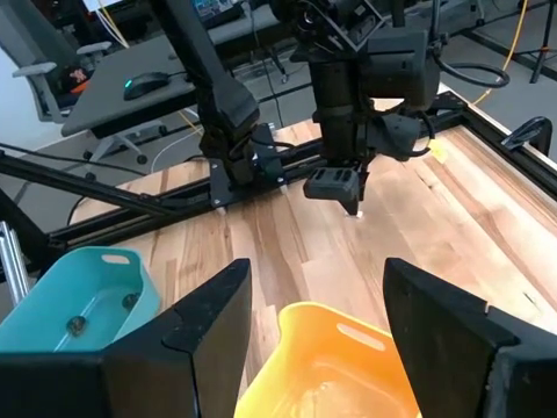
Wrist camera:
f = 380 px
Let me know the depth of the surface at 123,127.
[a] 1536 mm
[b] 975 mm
[b] 975 mm
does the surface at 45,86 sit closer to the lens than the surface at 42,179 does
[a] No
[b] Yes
[a] No
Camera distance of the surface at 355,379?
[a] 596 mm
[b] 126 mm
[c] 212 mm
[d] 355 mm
[d] 355 mm
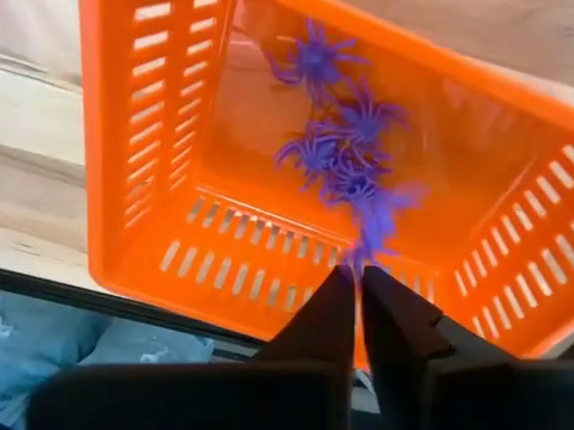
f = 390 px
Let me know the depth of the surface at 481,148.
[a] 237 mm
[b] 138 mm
[b] 138 mm
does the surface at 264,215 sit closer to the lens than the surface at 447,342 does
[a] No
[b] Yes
[a] No
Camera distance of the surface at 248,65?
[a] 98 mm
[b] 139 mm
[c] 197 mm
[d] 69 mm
[b] 139 mm
